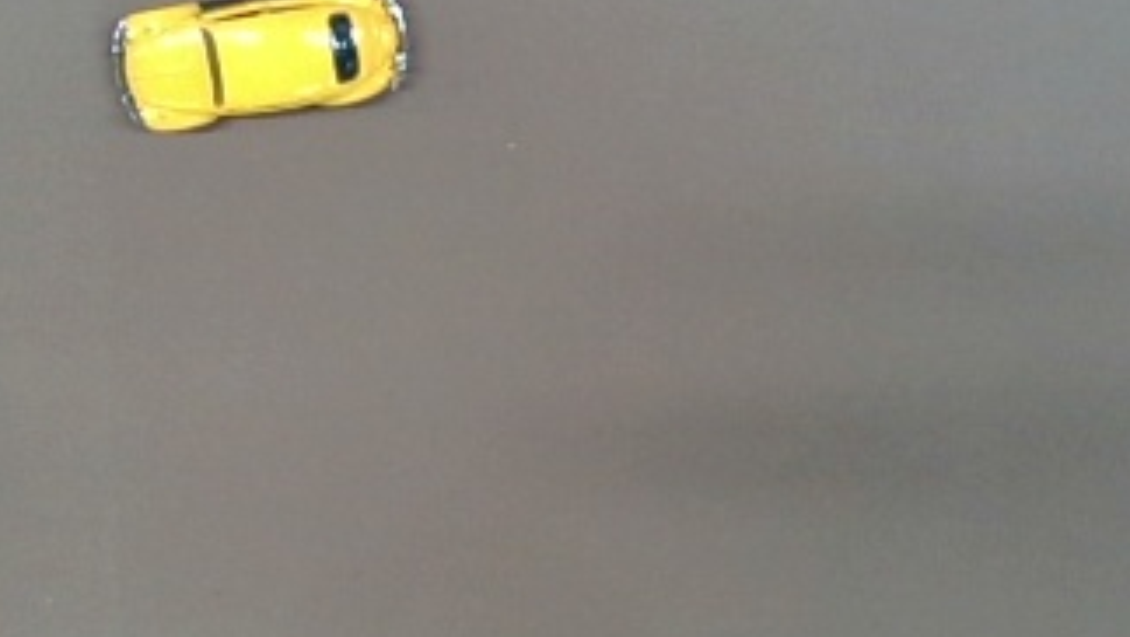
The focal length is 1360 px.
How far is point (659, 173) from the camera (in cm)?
55.3
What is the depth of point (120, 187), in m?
0.553
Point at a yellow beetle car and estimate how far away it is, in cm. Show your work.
Pixel: (323, 43)
Edge pixels: (118, 77), (408, 32)
Apparent size = sqrt((408 - 118)^2 + (77 - 32)^2) = 293 px
Physical size: about 11.3 cm
Distance = focal length * physical size / apparent size = 1360 * 11.3 / 293 = 52.5 cm
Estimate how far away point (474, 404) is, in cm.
57.6
